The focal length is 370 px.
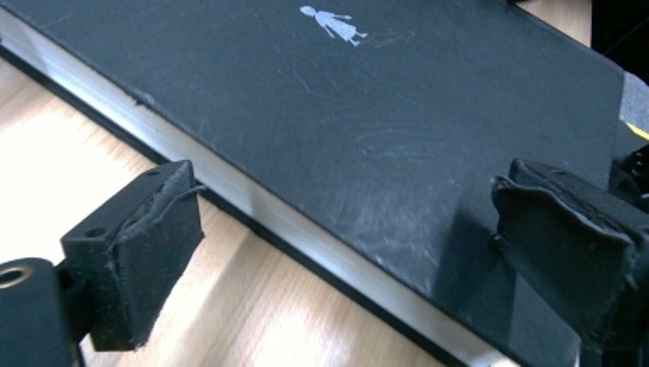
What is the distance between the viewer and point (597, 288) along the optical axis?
6.1 cm

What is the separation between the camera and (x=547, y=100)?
13.0 centimetres

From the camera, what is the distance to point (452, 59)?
12.8 cm

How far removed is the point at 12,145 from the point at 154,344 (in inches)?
3.19

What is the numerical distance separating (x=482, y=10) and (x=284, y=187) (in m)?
0.124

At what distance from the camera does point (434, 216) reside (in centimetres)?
9.3

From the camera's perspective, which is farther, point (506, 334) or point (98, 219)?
point (506, 334)

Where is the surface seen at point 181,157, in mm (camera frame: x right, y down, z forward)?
(-44, -8, 112)

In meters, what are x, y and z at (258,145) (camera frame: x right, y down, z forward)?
(-0.016, -0.009, 0.092)

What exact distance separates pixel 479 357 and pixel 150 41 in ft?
0.429

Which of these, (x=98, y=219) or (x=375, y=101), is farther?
(x=375, y=101)

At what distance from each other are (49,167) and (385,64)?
0.113 meters

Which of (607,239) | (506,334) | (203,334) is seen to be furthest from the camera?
(203,334)

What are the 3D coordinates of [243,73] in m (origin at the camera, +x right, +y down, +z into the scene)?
(-0.022, -0.031, 0.102)

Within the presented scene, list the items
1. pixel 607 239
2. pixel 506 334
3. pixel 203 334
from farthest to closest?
pixel 203 334 > pixel 506 334 > pixel 607 239

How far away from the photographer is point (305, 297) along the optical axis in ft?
0.383

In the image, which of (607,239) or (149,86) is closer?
(607,239)

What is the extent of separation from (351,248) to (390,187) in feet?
0.064

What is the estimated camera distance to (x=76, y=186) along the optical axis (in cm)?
11.7

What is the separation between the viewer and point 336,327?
0.114 m

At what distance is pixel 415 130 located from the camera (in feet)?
0.346

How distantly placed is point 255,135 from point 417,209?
45mm

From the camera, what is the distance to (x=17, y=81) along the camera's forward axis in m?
0.130
